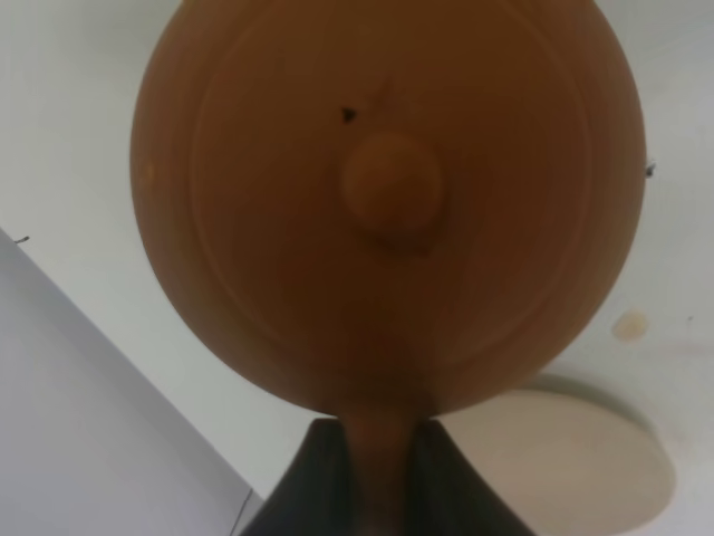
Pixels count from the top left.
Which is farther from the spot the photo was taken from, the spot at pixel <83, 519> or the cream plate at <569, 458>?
the spot at pixel <83, 519>
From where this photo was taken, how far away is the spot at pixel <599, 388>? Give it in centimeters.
approx. 25.4 centimeters
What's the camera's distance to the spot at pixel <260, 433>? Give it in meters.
approx. 0.332 meters
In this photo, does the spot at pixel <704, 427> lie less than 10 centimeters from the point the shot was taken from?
nope
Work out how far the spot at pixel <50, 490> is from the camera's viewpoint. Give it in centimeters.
approx. 31.3 centimeters
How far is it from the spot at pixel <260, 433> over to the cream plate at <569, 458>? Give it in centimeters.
approx. 14.4 centimeters
